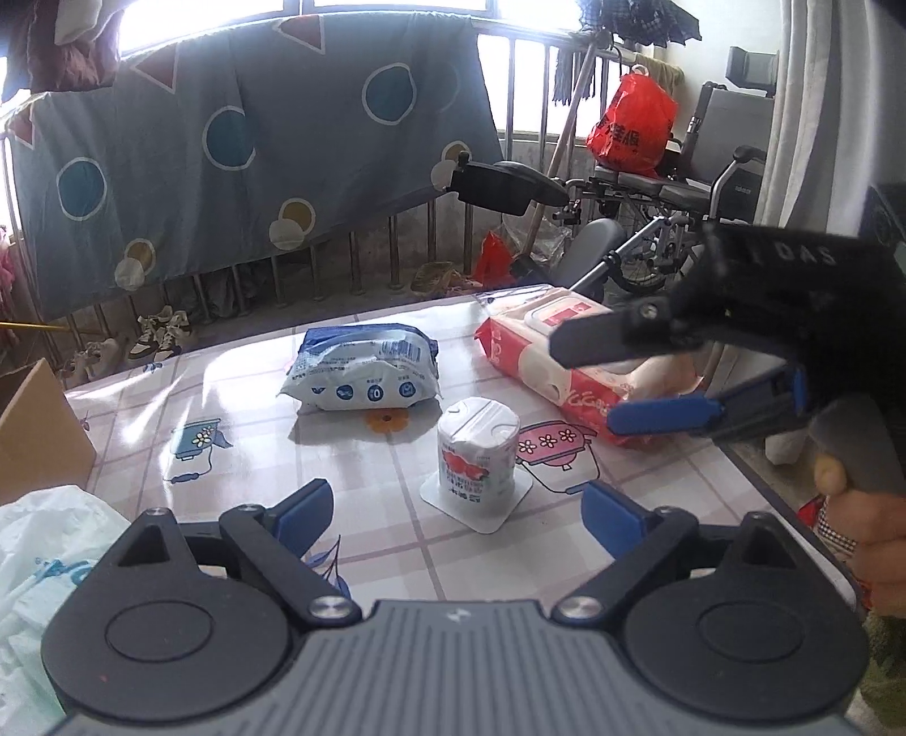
**If you pan a magnifier downward starting at the photo's top edge, which of the blue-and-white soft pack or the wheelchair does it pass over first? Answer in JSON.**
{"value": "the wheelchair"}

**From the camera's view, would pushing the blue-and-white soft pack on its left side make it slide toward the wheelchair? Answer in JSON.**
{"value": "yes"}

**Moving straight from the camera at a steady speed, which of the blue-and-white soft pack or the wheelchair would be reached later? Answer in JSON.**
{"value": "the wheelchair"}

**If the camera were pointing due south, would the blue-and-white soft pack be east or west of the wheelchair? Answer in JSON.**
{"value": "east"}

**If a point cloud filter discards everything beyond a cutoff distance, which of the blue-and-white soft pack or the wheelchair could survive while the other is cut? Answer in JSON.**
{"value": "the blue-and-white soft pack"}

